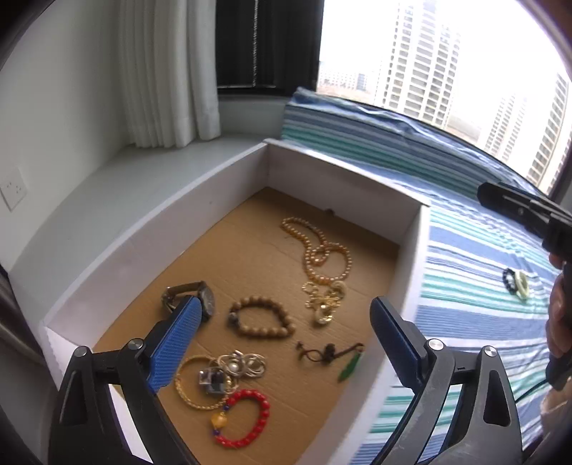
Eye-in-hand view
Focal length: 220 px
Q: How far off is the surface at x=215, y=385 from the surface at x=371, y=120? Use a full sentence.
A: The Euclidean distance from the surface at x=371, y=120 to the surface at x=215, y=385 measures 65.8 centimeters.
Q: Now determine: the surface at x=371, y=120 or the surface at x=132, y=332, which is farther from the camera? Use a full sentence.
A: Seen from the camera, of the surface at x=371, y=120 and the surface at x=132, y=332 the further one is the surface at x=371, y=120.
Q: The surface at x=176, y=121 or the surface at x=215, y=385: which one is nearer the camera? Use a full sentence.
A: Of the surface at x=176, y=121 and the surface at x=215, y=385, the one in front from the camera's view is the surface at x=215, y=385.
Q: What depth does the camera see the surface at x=397, y=273 at? Use a full sentence.
A: The camera sees the surface at x=397, y=273 at a depth of 27.9 centimeters.
Q: Could you tell me how far apart the surface at x=176, y=121 and the surface at x=397, y=273 really are? Use a full sentence.
A: The distance from the surface at x=176, y=121 to the surface at x=397, y=273 is 66.0 centimeters.
Q: What depth does the camera see the surface at x=365, y=323 at? Tell me briefly.
A: The surface at x=365, y=323 is at a depth of 25.4 centimeters.
Q: I want to know how far the surface at x=110, y=171 is from the camera. Use a full sentence.
A: Seen from the camera, the surface at x=110, y=171 lies at a depth of 50.5 centimeters.
